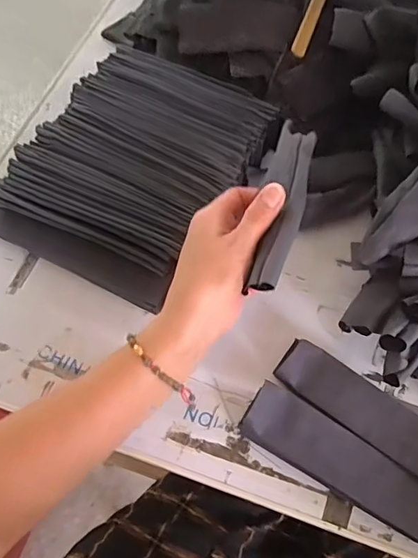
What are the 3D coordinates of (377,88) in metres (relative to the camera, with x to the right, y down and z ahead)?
(0.164, -0.182, 0.488)

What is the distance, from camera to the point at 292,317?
464mm

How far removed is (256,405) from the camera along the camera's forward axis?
401 millimetres

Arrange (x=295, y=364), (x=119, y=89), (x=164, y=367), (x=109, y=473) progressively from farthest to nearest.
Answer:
(x=109, y=473), (x=119, y=89), (x=295, y=364), (x=164, y=367)

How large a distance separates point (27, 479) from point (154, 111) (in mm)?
366

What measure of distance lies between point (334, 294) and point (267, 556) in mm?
296

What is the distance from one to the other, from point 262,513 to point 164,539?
0.344 feet

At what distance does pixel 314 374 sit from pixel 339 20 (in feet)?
1.128

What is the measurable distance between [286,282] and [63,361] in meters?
0.219

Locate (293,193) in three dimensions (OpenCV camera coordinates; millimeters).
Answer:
(67, -66, 394)

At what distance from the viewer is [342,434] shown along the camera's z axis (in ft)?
1.292

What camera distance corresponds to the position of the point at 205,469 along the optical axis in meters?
0.400

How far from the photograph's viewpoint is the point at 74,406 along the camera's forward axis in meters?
0.357

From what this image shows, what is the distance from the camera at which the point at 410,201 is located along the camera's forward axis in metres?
0.394

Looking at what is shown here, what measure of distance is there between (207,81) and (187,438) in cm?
36.8

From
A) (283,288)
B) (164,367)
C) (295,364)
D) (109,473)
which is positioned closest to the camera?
(164,367)

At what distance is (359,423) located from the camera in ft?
1.294

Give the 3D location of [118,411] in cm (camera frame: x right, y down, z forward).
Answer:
(-6.6, 9.8, 36.2)

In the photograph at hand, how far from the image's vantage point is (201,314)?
364 millimetres

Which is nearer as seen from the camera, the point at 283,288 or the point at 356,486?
the point at 356,486

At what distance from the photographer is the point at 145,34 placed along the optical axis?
595mm

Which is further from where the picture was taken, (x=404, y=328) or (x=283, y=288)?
(x=283, y=288)

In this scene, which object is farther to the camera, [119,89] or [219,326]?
[119,89]
